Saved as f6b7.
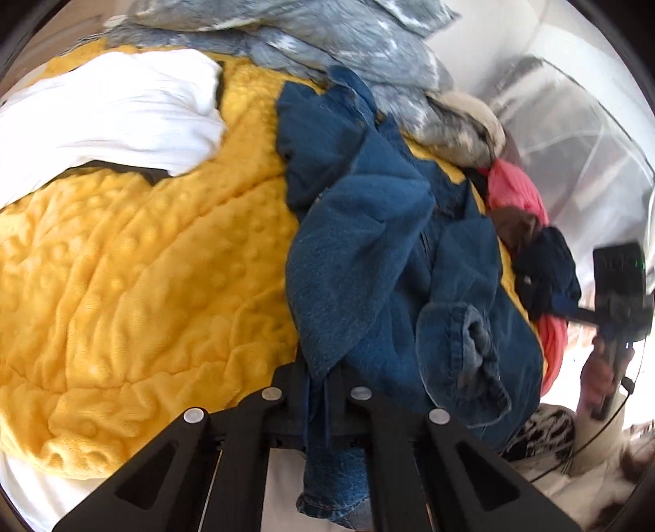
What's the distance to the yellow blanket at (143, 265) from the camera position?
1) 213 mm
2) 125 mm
2
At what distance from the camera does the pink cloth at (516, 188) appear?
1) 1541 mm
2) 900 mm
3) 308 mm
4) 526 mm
4
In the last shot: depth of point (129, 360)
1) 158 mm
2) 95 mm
2
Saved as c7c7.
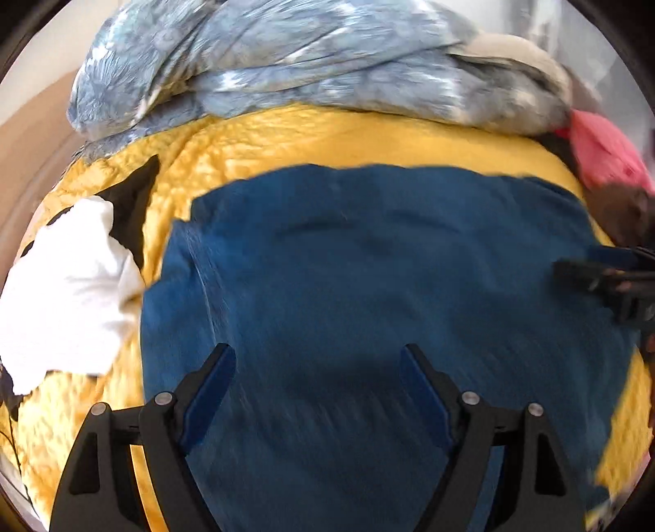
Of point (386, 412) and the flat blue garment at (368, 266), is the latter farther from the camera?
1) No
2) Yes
2
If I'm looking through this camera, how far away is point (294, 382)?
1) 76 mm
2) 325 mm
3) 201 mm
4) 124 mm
4
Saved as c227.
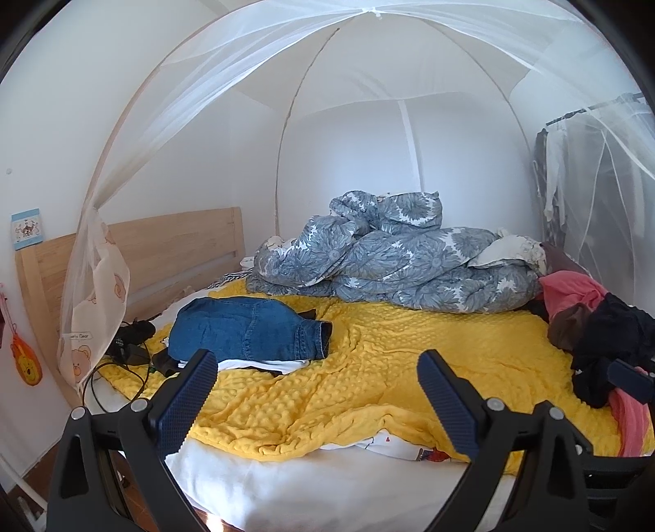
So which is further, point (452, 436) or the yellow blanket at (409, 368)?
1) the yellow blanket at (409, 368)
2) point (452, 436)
1
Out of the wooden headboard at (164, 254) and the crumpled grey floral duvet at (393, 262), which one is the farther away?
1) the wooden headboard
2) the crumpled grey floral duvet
1
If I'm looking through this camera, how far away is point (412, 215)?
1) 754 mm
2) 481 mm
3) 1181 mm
1
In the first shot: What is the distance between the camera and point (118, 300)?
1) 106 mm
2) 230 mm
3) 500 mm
1
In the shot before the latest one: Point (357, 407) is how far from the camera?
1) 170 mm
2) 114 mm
2
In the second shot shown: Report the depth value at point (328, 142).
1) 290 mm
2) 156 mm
1
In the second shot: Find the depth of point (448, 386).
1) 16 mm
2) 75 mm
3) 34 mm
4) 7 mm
2
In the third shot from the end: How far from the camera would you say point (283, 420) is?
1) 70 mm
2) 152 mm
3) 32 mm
1
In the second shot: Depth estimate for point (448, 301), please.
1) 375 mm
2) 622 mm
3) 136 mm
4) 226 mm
3
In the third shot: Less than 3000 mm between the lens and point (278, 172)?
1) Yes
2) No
1
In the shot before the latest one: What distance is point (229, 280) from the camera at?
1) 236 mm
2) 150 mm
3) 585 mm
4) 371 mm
2
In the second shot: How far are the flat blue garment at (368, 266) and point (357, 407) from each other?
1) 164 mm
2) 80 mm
2
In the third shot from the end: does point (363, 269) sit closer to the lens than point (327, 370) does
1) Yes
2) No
2
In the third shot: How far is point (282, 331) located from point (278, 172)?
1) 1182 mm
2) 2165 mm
1
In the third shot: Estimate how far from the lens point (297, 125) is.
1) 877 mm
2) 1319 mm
2
